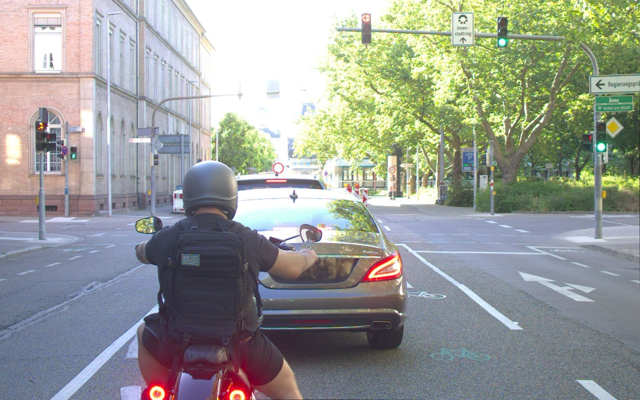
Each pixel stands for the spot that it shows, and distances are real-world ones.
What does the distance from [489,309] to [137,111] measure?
45.7 metres

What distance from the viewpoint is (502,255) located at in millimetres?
23786

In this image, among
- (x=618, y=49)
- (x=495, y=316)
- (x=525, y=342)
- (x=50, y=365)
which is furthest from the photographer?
(x=618, y=49)

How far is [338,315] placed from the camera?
356 inches

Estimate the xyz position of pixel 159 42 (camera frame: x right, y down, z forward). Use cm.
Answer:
(-869, -838, 6284)

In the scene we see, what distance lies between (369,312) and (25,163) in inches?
1625

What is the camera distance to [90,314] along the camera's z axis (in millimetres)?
13338

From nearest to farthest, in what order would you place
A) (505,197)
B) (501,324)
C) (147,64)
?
(501,324)
(505,197)
(147,64)

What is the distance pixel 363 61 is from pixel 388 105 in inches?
177

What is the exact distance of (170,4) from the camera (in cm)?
6787

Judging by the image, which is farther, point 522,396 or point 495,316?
point 495,316

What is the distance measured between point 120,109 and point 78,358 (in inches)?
1560

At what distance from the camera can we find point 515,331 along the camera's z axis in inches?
459

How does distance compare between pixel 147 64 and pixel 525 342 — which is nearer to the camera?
pixel 525 342

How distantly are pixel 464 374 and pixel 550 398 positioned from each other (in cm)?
106

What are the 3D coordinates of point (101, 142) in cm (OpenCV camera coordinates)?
(-913, -226, 4829)

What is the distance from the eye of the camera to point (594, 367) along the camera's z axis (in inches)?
374

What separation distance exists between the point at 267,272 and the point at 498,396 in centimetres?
357

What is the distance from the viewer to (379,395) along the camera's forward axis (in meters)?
8.19

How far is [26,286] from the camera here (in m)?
16.9

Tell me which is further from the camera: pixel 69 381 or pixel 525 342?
pixel 525 342

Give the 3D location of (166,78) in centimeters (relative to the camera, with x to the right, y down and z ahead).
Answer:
(-880, -679, 6656)

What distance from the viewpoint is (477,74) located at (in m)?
55.0
